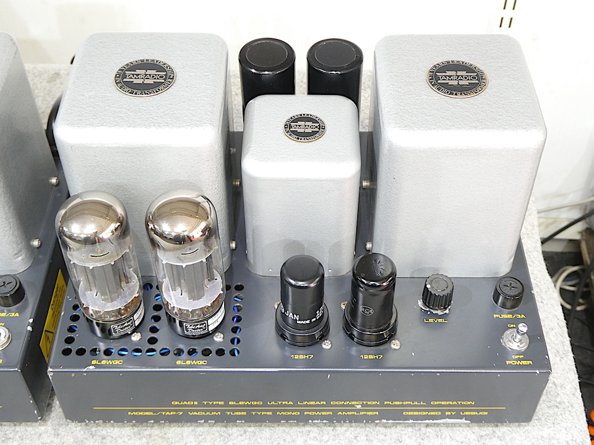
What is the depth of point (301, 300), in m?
0.441
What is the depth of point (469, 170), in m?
0.448
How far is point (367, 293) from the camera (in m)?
0.440
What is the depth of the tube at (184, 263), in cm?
44.4
